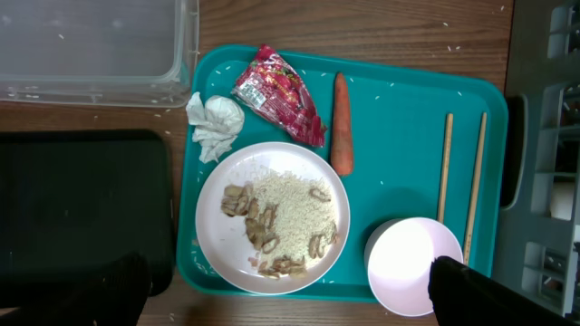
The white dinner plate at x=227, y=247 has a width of 19 centimeters.
